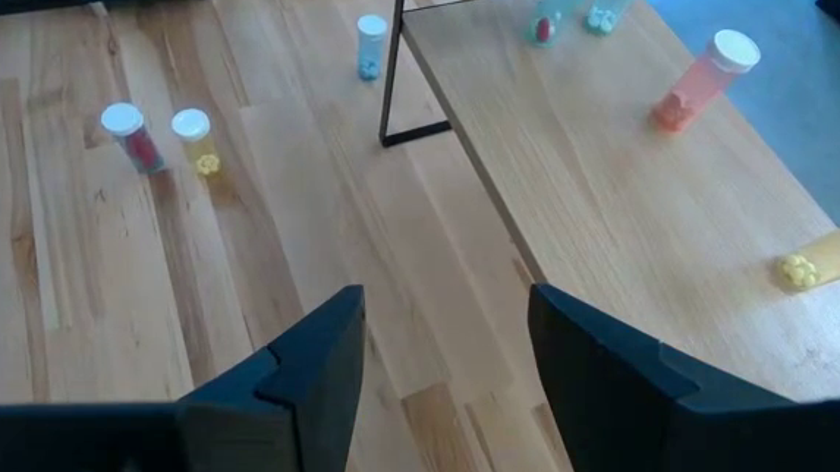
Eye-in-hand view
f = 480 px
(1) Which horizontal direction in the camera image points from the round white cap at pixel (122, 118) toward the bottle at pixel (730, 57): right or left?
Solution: right
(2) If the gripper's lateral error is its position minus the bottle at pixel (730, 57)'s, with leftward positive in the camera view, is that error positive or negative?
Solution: positive
